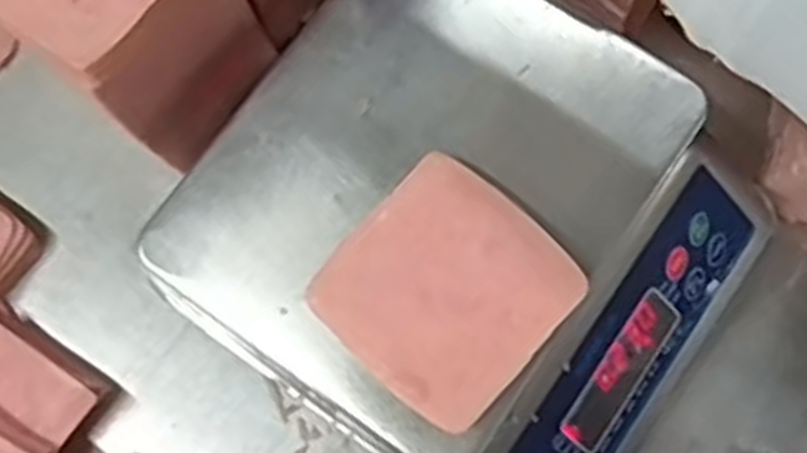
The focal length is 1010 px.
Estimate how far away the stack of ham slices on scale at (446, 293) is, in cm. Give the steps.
Endpoints: (522, 209), (371, 376)
Physical size ~ 10.0 cm
Apparent size = sqrt((522 - 371)**2 + (376 - 209)**2) = 225 px
Depth = focal length * physical size / apparent size = 1010 * 10.0 / 225 = 44.9 cm
